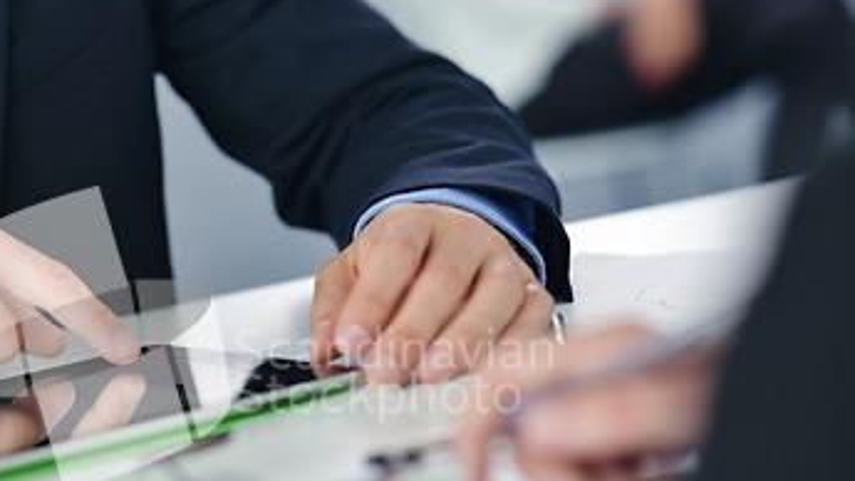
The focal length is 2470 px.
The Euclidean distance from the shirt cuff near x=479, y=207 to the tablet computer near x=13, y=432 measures 10.8 inches.
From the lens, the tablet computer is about 33.2 inches away.
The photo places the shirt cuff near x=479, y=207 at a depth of 40.7 inches.
